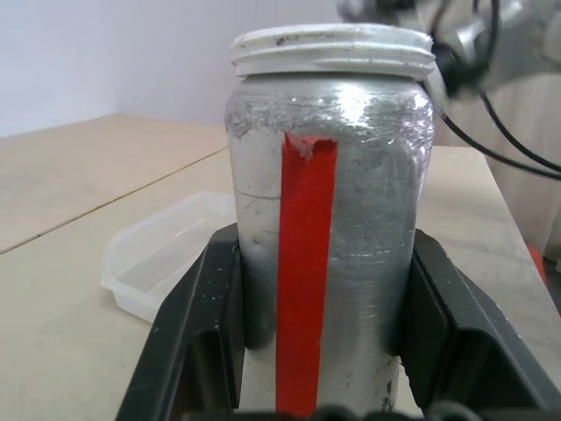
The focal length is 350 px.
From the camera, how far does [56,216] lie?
32.0cm

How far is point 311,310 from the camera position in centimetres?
6.5

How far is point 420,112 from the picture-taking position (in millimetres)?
63

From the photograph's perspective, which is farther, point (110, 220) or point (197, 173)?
point (197, 173)

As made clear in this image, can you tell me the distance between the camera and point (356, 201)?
6.1cm

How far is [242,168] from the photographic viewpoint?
0.069m

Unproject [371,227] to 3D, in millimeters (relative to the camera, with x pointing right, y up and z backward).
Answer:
(16, -3, -63)

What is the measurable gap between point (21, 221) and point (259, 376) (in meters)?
0.325

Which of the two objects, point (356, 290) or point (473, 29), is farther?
point (473, 29)

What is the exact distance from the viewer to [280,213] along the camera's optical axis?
0.198 feet

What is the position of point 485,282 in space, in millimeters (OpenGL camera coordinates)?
(141, -50, -239)

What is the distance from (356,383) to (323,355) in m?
0.012

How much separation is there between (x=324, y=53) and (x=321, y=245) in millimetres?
33

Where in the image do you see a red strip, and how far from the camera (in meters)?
[302, 290], 0.064 meters

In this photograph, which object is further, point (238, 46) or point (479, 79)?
point (479, 79)

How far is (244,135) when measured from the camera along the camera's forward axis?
6.7cm

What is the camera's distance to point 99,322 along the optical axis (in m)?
0.194

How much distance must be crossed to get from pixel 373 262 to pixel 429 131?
0.028 metres
